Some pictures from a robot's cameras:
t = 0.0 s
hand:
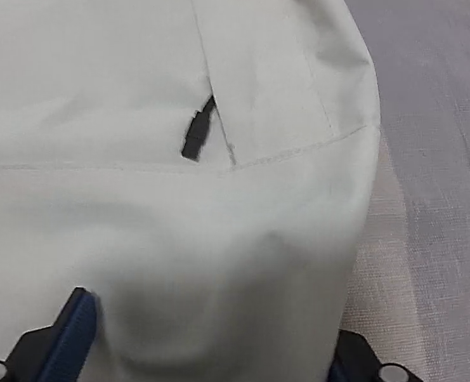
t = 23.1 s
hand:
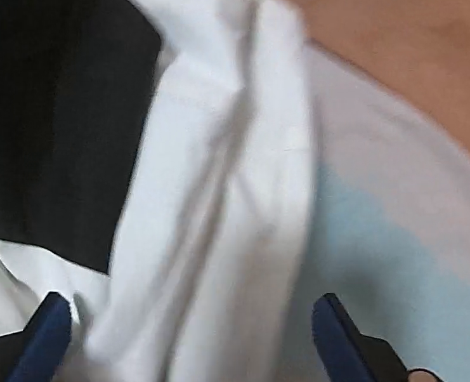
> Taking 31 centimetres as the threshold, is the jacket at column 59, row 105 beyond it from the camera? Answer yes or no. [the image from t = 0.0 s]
no
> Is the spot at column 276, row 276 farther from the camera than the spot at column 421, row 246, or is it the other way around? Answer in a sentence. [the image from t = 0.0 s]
Of the spot at column 276, row 276 and the spot at column 421, row 246, the one sitting further away is the spot at column 421, row 246.
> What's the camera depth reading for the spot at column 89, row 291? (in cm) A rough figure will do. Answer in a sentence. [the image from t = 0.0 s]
Seen from the camera, the spot at column 89, row 291 lies at a depth of 12 centimetres.
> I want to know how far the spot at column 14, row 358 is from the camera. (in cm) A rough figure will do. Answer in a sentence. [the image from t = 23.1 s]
The range from the camera to the spot at column 14, row 358 is 7 centimetres.
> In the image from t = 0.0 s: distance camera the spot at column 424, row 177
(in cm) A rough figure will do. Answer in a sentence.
The spot at column 424, row 177 has a depth from the camera of 14 centimetres.
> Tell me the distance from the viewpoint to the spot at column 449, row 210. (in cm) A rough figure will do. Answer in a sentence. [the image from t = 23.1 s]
Judging by eye, the spot at column 449, row 210 is 34 centimetres from the camera.
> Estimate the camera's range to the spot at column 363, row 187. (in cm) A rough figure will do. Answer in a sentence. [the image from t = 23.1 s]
The spot at column 363, row 187 lies at roughly 34 centimetres from the camera.
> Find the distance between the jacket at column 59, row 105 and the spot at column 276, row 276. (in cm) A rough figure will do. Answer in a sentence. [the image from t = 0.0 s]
The Euclidean distance from the jacket at column 59, row 105 to the spot at column 276, row 276 measures 10 centimetres.
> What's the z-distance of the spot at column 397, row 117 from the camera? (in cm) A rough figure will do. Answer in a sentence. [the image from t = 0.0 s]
The spot at column 397, row 117 lies at roughly 15 centimetres from the camera.
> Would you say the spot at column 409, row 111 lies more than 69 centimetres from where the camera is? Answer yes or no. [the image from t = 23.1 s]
no
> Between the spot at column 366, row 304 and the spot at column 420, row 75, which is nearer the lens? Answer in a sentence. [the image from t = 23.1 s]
Checking the spot at column 420, row 75 against the spot at column 366, row 304, the one with less depth is the spot at column 366, row 304.
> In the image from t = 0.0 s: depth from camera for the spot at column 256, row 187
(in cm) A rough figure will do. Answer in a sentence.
The spot at column 256, row 187 appears at a camera distance of 13 centimetres.
